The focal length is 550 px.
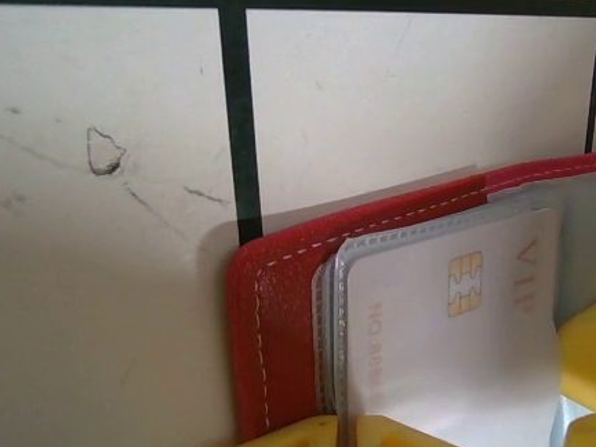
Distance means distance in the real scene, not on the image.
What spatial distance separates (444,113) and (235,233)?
0.046m

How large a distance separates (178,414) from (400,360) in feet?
0.127

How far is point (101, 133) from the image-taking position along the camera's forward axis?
2.50 inches

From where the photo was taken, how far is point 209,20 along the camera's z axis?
68mm

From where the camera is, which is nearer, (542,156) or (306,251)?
(306,251)

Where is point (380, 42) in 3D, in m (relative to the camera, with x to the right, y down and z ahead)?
(0.013, -0.028, 0.085)

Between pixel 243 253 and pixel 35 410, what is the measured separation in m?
0.032

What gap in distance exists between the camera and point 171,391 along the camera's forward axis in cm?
7.6

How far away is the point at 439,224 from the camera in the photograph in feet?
0.315

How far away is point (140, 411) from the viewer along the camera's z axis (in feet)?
0.242

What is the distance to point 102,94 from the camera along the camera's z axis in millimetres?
63

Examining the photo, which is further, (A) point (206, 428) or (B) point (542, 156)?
(B) point (542, 156)

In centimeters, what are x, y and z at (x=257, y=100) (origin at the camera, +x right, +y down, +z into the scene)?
(-0.5, -1.7, 7.5)

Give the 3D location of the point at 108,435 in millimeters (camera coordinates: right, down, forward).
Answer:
(-25, 28, 72)

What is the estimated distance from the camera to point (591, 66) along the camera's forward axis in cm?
12.6

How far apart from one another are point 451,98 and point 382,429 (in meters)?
0.059

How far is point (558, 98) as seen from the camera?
0.394 ft

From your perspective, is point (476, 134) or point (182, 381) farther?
point (476, 134)

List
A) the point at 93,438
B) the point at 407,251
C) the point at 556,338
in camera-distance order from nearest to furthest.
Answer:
1. the point at 93,438
2. the point at 407,251
3. the point at 556,338

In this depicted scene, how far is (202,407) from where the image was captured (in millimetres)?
80

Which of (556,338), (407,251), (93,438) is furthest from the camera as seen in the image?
(556,338)

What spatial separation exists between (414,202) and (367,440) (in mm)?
40

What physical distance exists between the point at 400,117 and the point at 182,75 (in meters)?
0.039
